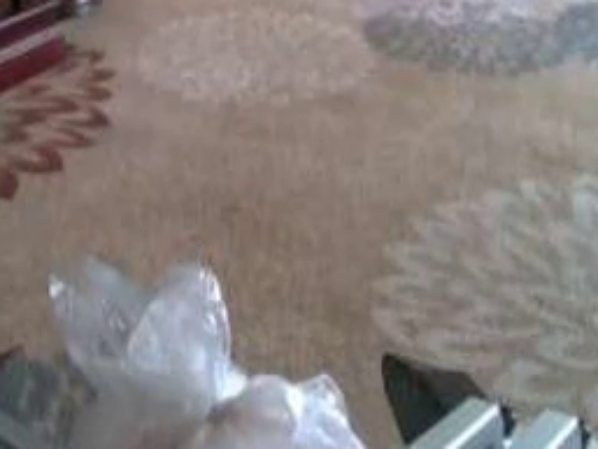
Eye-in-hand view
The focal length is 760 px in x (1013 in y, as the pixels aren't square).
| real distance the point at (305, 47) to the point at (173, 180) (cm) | 37 |
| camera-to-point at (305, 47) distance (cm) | 105 |
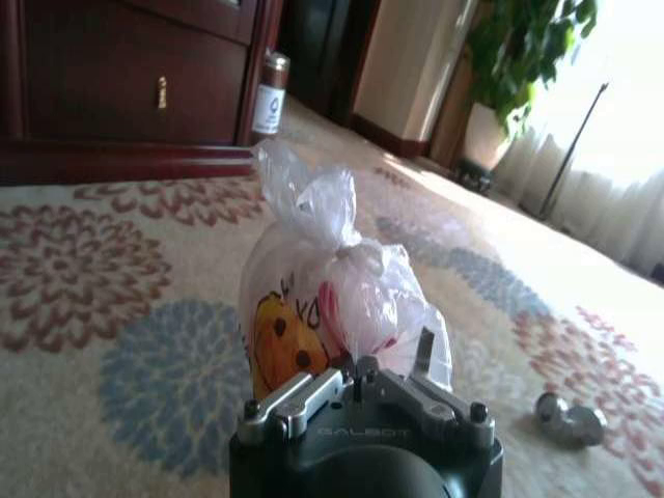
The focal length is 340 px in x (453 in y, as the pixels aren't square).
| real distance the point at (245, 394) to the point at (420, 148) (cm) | 238 |
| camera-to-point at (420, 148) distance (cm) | 258 |
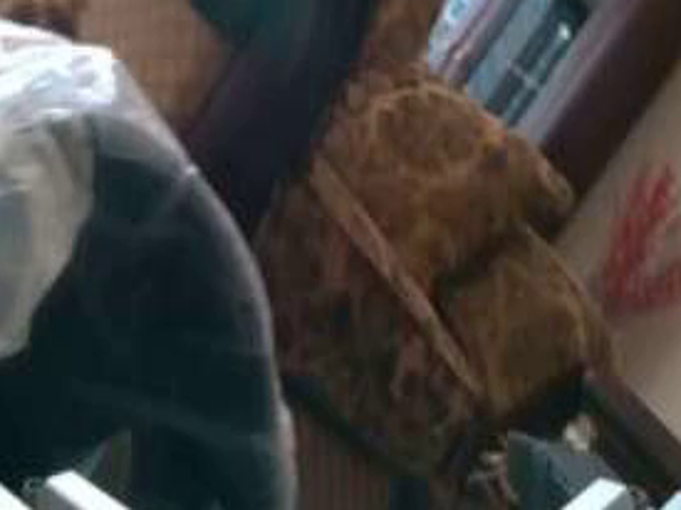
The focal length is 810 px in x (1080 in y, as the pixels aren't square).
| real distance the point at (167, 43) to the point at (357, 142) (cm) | 72 |
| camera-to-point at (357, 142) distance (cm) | 148 |
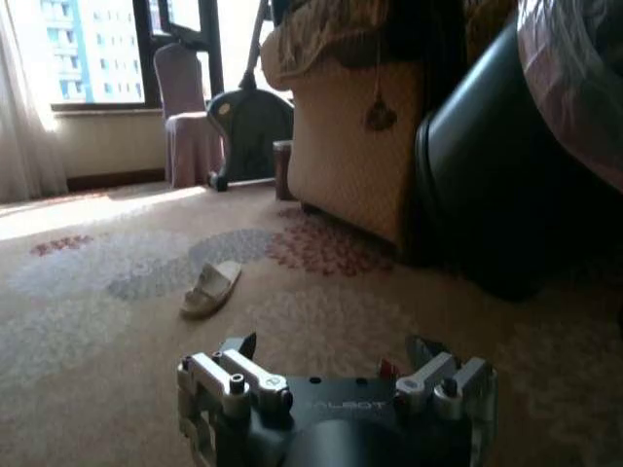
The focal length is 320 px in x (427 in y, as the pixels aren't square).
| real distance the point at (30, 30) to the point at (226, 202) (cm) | 196 |
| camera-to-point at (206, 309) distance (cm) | 77 |
